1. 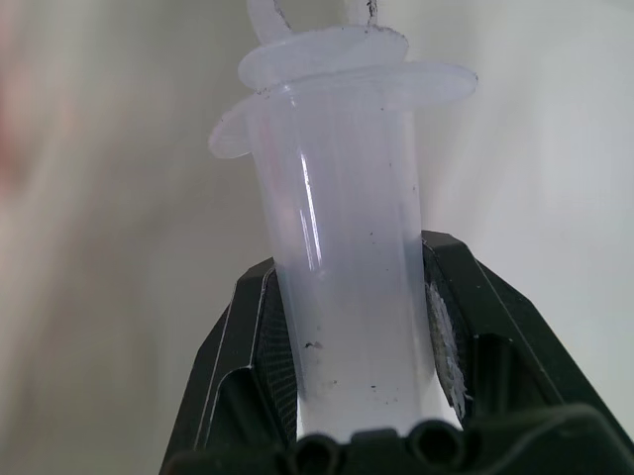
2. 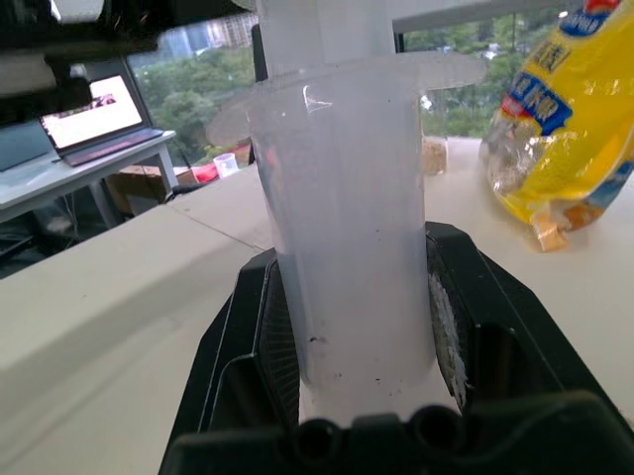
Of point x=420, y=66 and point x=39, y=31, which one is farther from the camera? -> Point x=39, y=31
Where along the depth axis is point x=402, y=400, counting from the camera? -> 8.6 cm
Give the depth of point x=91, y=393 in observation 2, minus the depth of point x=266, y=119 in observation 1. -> 21.3 cm
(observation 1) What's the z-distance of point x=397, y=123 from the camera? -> 7.3 cm
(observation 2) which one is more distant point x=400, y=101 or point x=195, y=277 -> Point x=195, y=277
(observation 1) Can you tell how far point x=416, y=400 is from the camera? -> 8.2 cm
